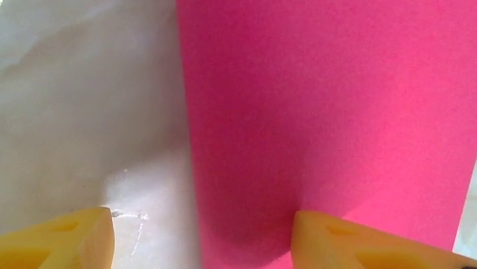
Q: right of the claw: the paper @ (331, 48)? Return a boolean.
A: true
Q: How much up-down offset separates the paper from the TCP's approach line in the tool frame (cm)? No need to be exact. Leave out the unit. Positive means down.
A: -4
